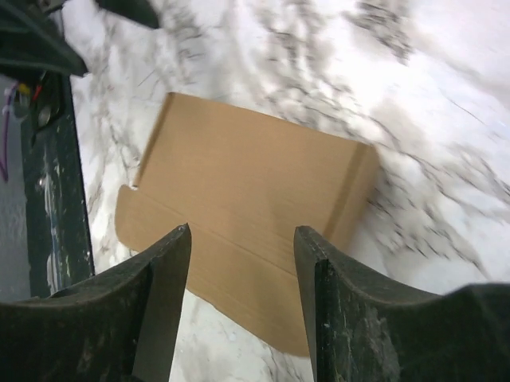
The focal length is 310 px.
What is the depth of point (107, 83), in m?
0.413
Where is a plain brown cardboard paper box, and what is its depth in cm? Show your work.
Position in the image: (247, 175)
Endpoints: (203, 298), (274, 118)
Size in pixels = sqrt((274 - 203)**2 + (298 - 118)**2) = 193 px
Physical size ~ 13.7 cm
Distance from the camera = focal length * physical size / size in pixels = 310 * 13.7 / 193 = 22.0 cm
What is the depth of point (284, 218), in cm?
20.1
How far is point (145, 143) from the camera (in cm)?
35.7
